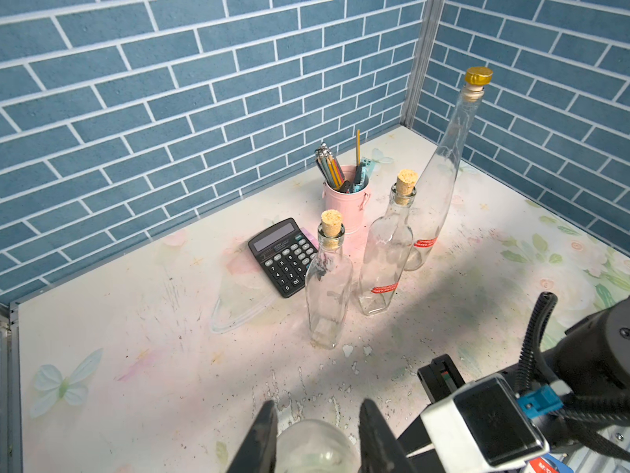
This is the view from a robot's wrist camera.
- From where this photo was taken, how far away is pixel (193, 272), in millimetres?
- 571mm
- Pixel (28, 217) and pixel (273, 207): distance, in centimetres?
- 45.8cm
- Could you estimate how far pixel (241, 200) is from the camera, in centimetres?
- 70.6cm
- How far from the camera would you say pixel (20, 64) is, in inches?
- 15.4in
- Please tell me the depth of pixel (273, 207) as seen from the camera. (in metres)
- 0.691m
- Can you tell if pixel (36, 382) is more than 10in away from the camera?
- yep
